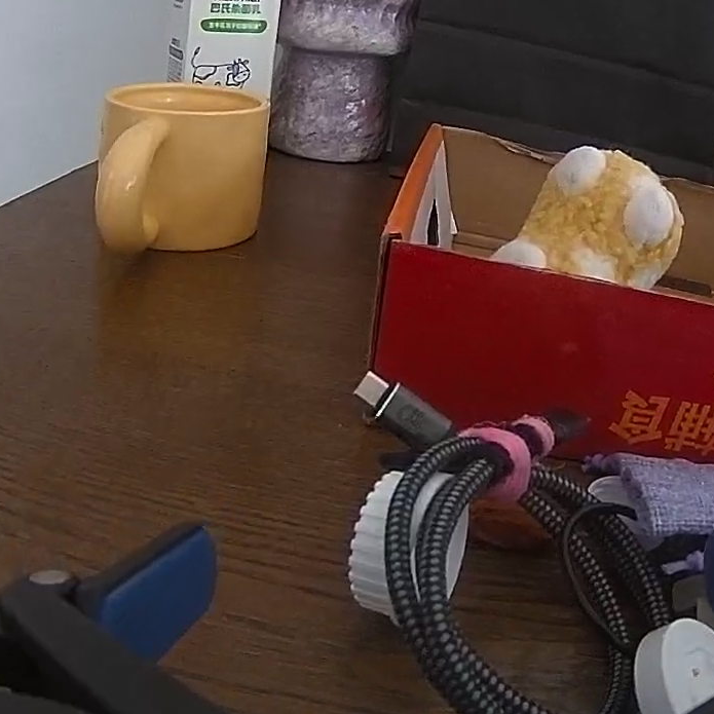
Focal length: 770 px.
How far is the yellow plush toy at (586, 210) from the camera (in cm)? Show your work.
Physical size ~ 5.8 cm
Edges: (535, 201), (681, 228)
Apparent size = sqrt((681 - 535)**2 + (228 - 201)**2) = 148 px
Depth = focal length * physical size / apparent size = 770 * 5.8 / 148 = 30.2 cm
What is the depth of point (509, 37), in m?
0.569
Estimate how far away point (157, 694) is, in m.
0.067
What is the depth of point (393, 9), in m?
0.570
